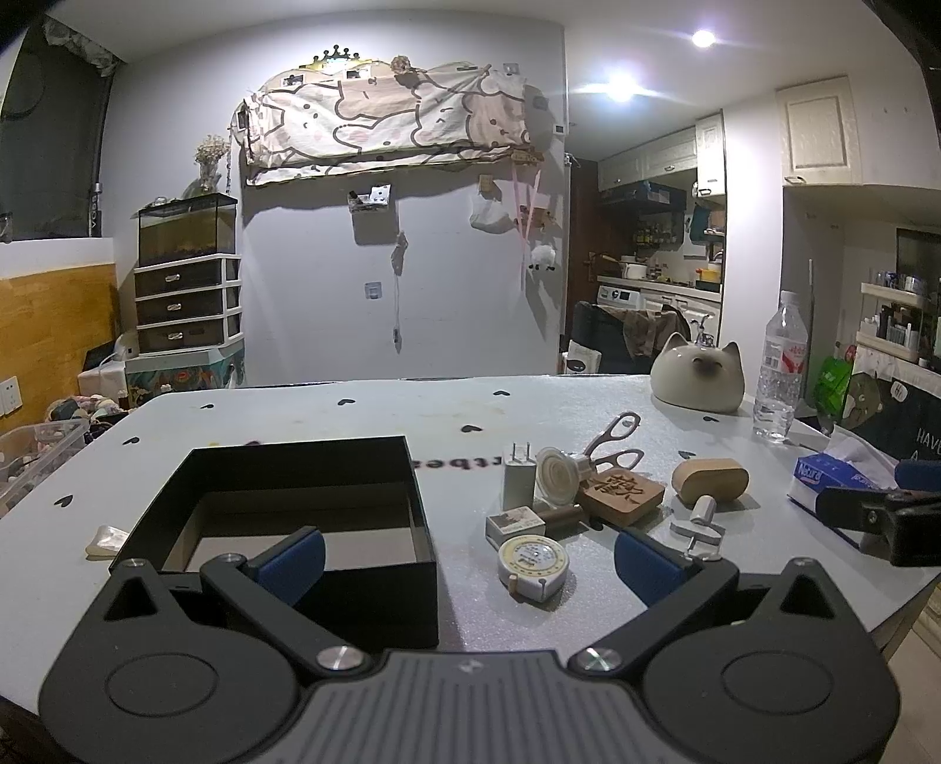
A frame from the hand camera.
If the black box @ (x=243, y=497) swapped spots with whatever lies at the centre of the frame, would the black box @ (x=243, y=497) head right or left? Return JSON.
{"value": "right"}

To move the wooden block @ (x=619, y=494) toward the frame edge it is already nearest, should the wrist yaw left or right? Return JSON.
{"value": "left"}

